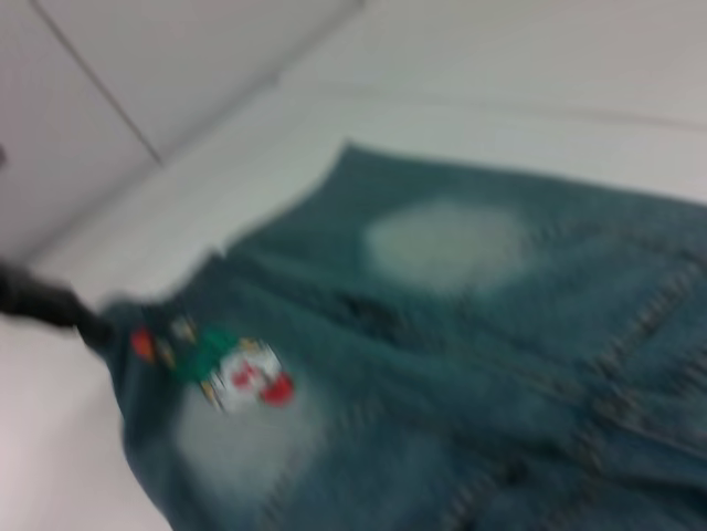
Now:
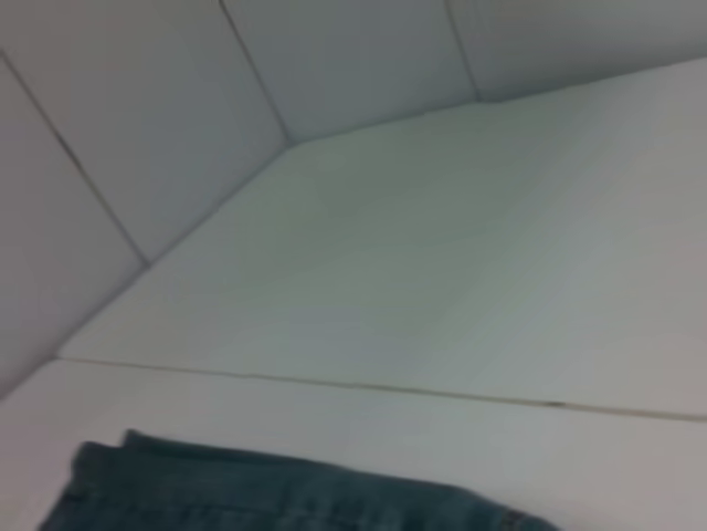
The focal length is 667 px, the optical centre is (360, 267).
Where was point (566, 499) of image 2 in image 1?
out of view
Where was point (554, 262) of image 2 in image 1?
out of view
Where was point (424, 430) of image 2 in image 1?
[657, 140]
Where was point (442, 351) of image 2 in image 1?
[685, 70]
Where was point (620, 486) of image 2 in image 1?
out of view
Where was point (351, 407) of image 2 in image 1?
[578, 119]
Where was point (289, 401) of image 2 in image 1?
[512, 112]
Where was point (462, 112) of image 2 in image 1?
out of view
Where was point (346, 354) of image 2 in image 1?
[574, 71]
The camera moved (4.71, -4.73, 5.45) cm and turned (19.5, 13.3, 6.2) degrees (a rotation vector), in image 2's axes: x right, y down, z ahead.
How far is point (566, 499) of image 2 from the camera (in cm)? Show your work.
Same point in image 1: out of view, so can't triangulate
Depth by eye ≈ 37.2 cm
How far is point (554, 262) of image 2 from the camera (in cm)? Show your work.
Same point in image 1: out of view, so can't triangulate
Depth by eye ≈ 56.6 cm
